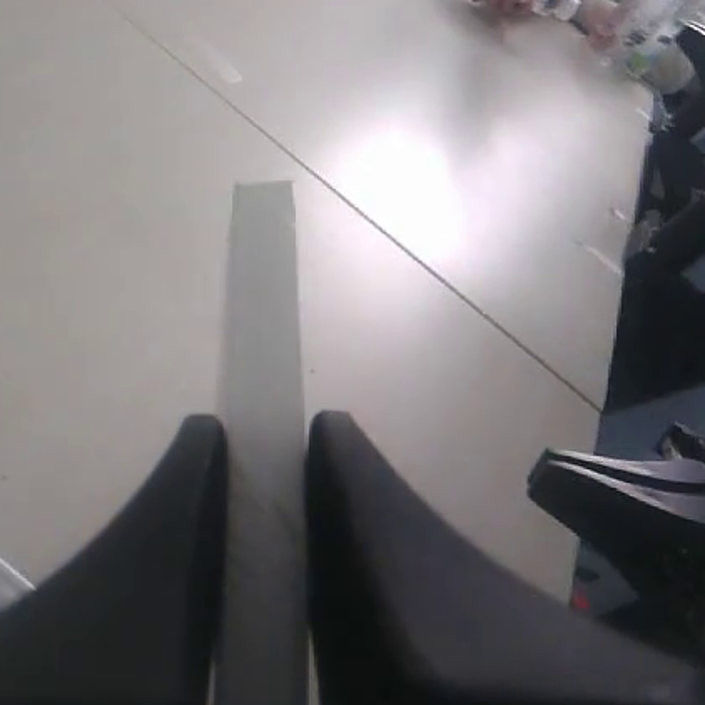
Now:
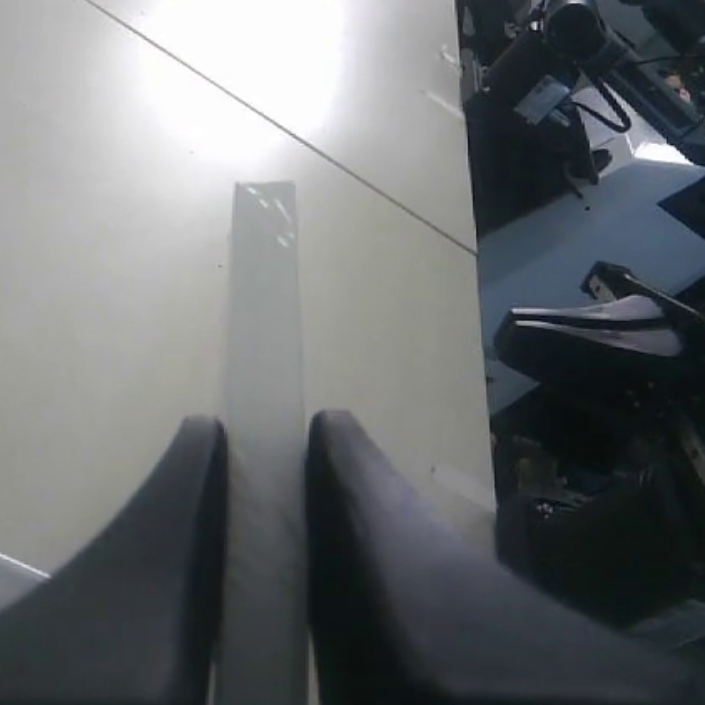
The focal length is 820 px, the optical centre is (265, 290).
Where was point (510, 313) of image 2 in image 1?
[548, 451]
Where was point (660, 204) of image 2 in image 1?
out of view
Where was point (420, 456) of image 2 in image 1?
hidden
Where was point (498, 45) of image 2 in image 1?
[684, 210]
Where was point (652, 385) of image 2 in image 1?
[686, 553]
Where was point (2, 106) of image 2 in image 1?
[152, 201]
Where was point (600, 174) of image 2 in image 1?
out of view
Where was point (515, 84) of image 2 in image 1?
[683, 249]
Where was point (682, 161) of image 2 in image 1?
out of view
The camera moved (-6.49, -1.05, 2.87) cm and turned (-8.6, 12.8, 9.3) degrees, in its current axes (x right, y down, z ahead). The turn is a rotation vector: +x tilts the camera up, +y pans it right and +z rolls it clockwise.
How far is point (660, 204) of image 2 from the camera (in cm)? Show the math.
Same point in image 1: out of view, so can't triangulate
Estimated depth ≈ 120.9 cm
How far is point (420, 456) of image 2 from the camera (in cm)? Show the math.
Same point in image 1: hidden, so can't triangulate
Estimated depth ≈ 55.5 cm
